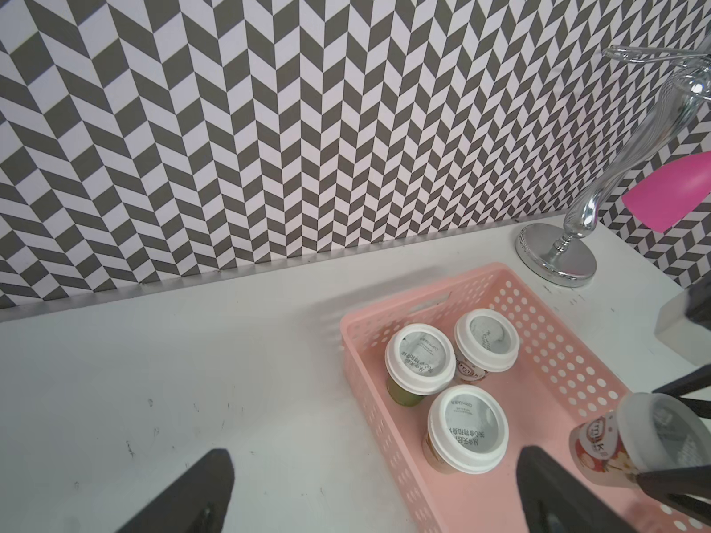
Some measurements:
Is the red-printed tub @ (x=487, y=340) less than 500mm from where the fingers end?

yes

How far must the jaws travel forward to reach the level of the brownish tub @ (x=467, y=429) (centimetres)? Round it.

12cm

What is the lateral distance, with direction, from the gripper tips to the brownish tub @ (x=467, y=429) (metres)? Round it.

right by 0.10m

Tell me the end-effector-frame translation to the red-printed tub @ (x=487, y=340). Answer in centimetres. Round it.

right by 15cm; down by 12cm; forward by 22cm

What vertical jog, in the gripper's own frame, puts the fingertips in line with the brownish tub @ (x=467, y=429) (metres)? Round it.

down by 0.15m

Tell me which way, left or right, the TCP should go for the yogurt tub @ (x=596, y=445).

right

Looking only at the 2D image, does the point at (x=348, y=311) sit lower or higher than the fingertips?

higher

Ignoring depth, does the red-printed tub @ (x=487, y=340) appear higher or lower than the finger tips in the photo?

higher

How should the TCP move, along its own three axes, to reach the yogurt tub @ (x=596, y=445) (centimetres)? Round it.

right by 20cm; down by 14cm; forward by 11cm

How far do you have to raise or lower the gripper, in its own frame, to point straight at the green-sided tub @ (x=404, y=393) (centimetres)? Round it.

down by 16cm

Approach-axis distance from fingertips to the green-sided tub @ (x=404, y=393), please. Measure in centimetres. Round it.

18cm

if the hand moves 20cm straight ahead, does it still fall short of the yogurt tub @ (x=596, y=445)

no

